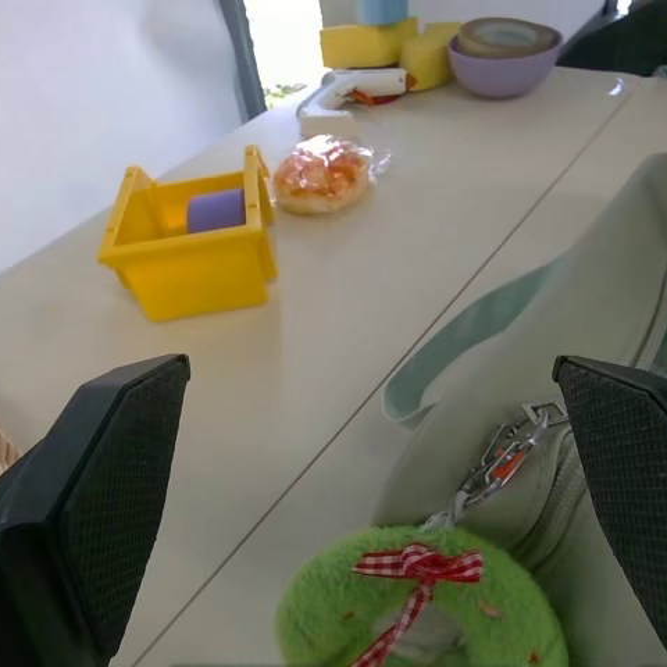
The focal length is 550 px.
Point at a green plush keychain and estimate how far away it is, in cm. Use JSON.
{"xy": [393, 596], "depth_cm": 16.4}
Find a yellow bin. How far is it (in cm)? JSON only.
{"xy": [179, 274], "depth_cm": 41.3}
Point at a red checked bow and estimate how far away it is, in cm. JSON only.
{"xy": [421, 563], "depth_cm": 16.1}
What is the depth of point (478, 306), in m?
0.356
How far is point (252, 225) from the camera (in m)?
0.393
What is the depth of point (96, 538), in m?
0.064
